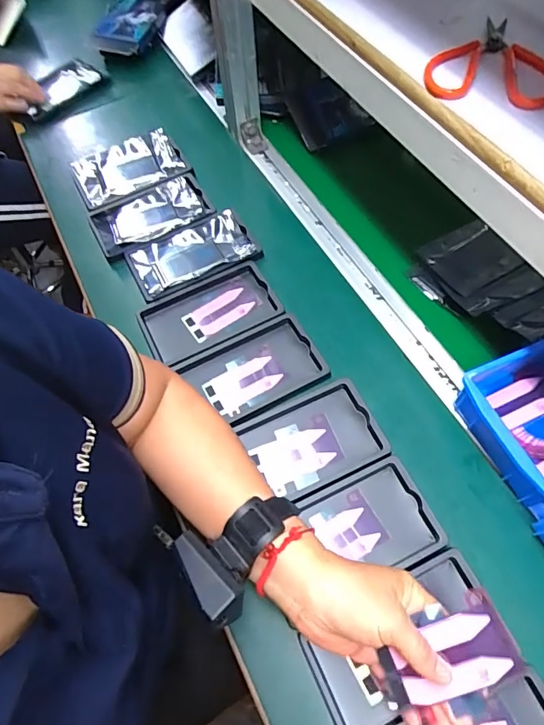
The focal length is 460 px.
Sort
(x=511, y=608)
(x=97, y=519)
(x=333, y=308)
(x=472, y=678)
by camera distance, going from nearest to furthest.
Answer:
(x=97, y=519) < (x=472, y=678) < (x=511, y=608) < (x=333, y=308)

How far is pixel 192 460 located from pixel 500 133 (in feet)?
1.175

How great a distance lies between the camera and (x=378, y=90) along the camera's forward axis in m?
0.409

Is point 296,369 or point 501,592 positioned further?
point 296,369

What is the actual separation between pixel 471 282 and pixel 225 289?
0.977 feet

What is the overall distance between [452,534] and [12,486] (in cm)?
38.4

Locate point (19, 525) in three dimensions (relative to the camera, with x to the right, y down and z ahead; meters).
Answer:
(-0.114, 0.073, 0.205)

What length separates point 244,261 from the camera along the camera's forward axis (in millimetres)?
565

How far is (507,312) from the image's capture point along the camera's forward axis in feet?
1.682

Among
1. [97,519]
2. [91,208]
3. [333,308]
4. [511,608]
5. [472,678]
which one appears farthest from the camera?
[91,208]

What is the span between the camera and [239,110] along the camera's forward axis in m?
0.649

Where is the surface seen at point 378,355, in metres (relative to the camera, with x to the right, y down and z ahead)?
(0.123, -0.008, 0.527)

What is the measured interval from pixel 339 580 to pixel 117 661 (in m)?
0.148

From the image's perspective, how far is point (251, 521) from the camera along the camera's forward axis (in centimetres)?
34.3

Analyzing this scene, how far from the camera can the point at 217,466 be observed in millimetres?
372

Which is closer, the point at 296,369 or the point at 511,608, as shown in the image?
the point at 511,608

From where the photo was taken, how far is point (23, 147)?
28.54 inches

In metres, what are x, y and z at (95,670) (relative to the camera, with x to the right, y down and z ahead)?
(-0.097, 0.170, 0.251)

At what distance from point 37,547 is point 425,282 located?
1.613 ft

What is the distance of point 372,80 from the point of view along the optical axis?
0.411 m

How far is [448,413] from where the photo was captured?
48.2 centimetres

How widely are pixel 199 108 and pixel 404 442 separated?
0.639m
